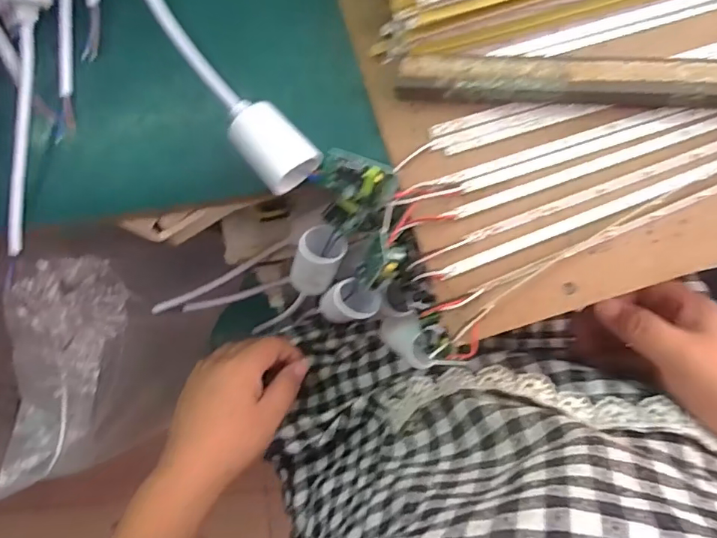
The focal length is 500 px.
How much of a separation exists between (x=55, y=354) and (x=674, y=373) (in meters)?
0.458

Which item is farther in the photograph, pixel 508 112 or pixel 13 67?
pixel 13 67

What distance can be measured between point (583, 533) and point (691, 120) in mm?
209

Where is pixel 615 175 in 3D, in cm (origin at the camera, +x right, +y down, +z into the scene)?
(13.6, -4.9, 25.0)

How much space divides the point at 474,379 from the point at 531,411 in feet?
0.155

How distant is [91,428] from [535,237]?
0.408 m

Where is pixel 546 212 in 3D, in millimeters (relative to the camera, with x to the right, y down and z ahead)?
(100, -30, 255)

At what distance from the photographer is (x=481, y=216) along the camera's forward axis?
26.1cm

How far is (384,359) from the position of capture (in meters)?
0.394

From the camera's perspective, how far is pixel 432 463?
288 millimetres

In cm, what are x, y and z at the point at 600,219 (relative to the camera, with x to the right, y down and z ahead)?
(12.6, -2.6, 24.8)

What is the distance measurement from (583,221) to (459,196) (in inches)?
2.59

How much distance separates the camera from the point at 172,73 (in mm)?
294

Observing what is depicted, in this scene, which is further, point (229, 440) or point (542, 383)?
point (229, 440)

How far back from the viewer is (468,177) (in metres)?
0.264

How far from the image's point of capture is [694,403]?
0.270m

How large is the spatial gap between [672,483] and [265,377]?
25.9 cm

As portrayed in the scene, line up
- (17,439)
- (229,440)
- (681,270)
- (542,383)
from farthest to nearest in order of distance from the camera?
1. (17,439)
2. (229,440)
3. (542,383)
4. (681,270)

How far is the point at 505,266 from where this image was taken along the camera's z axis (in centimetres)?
25.9

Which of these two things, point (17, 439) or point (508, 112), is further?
point (17, 439)

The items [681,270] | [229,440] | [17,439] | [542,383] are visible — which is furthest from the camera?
[17,439]

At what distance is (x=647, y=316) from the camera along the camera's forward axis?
0.917 feet

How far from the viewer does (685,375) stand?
267 millimetres
